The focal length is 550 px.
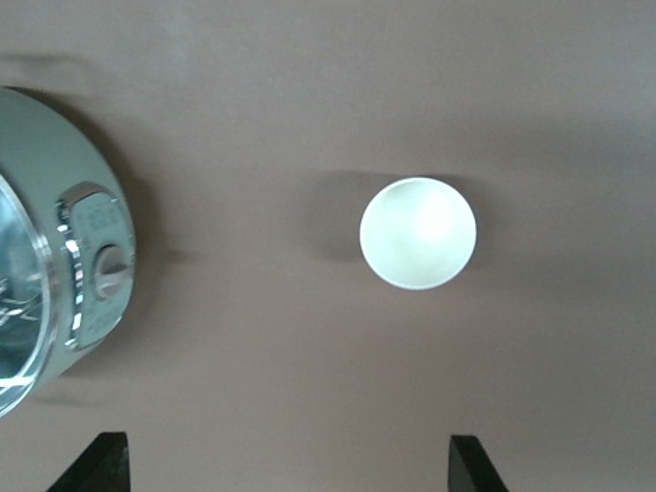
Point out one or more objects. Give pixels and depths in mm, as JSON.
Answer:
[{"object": "steel pot", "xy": [24, 170], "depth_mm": 346}]

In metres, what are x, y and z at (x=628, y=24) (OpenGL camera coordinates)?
(0.216, 0.159, -0.394)

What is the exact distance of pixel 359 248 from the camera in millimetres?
456

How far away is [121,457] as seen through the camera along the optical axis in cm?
14.4

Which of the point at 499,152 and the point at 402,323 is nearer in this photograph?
the point at 499,152

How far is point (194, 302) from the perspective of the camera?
1.586ft

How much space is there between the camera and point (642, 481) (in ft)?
1.59

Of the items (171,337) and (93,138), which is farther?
(171,337)

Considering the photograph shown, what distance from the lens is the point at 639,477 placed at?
0.48 m

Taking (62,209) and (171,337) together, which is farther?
(171,337)

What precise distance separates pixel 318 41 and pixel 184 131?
130 millimetres

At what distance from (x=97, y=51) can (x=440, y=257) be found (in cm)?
31.5

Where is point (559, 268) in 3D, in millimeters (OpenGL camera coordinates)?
(189, -19, -444)

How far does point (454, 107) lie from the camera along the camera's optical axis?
16.54 inches

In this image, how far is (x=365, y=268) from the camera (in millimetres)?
460

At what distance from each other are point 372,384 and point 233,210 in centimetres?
19.7

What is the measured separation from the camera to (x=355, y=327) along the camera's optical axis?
47.5cm

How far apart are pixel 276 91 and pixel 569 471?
423mm
